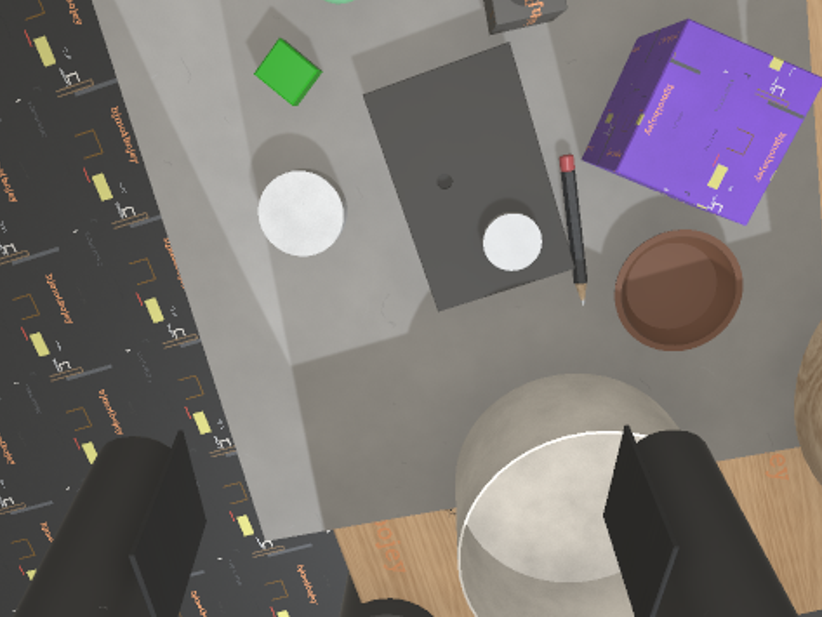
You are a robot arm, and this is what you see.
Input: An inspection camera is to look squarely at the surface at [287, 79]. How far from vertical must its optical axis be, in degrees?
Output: 0 deg
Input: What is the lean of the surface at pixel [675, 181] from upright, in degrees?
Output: 89 deg
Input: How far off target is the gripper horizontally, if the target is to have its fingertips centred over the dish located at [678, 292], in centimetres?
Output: 17 cm
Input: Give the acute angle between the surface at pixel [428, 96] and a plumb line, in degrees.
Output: 90 deg
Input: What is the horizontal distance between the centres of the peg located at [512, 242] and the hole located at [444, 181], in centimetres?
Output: 6 cm
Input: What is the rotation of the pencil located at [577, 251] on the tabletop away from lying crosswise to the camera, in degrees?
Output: 80 deg
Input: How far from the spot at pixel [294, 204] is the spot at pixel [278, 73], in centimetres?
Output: 8 cm
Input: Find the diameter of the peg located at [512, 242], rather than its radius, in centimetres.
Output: 4 cm
